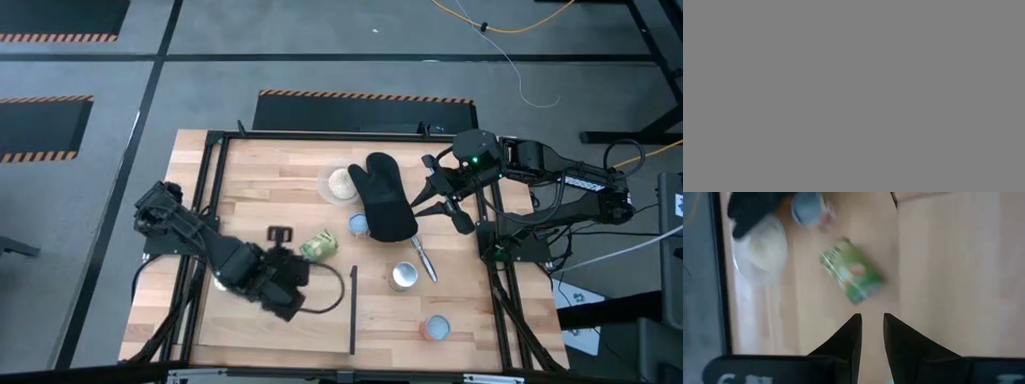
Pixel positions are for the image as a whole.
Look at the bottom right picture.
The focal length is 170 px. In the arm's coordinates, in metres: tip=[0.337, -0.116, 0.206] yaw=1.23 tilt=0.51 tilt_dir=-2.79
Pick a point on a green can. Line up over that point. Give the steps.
Green can: at (851, 269)
Where the gripper would land: (899, 305)
Error right in the picture ≈ -0.071 m
Error up in the picture ≈ 0.057 m
Picture right, in the arm's axes = (cos(yaw), sin(yaw)) = (cos(1.23), sin(1.23)) = (0.334, 0.942)
Picture up, in the arm's axes = (-sin(yaw), cos(yaw)) = (-0.942, 0.334)
Move = error right × picture right + error up × picture up = -0.071 × (0.334, 0.942) + 0.057 × (-0.942, 0.334) = (-0.077, -0.048) m
Target = tip + move = (0.337, -0.116) + (-0.077, -0.048) = (0.260, -0.164) m
Length of the move = √((-0.077)² + (-0.048)²) = 0.091 m
Lined up already (within 0.02 m)? 0.091 ≥ 0.02, so no
